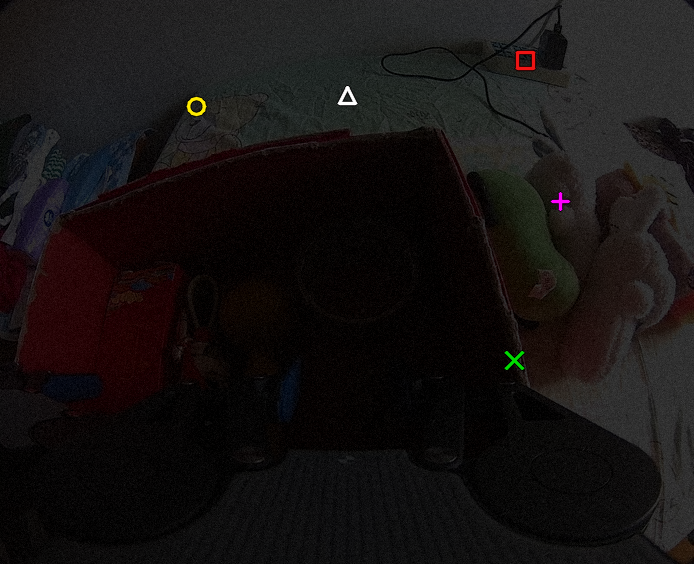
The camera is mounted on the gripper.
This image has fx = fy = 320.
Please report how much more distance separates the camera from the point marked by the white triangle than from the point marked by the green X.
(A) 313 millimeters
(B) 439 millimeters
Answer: (A)
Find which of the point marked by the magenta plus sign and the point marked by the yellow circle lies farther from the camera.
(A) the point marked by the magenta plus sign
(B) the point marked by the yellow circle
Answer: (B)
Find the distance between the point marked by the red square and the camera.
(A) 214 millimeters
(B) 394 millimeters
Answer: (B)
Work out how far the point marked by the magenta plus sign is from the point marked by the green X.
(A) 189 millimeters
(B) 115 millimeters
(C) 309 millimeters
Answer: (A)
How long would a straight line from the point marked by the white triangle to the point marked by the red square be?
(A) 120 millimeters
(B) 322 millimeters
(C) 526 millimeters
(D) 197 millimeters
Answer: (B)
